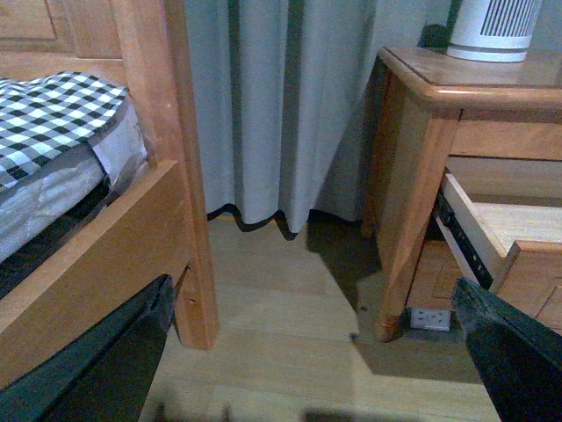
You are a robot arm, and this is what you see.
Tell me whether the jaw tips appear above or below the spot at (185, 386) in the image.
Above

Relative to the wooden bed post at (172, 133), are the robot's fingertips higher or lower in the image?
Lower

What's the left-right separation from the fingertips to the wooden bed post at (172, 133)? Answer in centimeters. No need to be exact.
14 left

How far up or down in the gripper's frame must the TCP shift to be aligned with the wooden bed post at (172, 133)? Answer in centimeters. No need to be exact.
6 down

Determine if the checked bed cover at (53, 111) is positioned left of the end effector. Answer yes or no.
Yes

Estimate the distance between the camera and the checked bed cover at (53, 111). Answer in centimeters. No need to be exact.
33

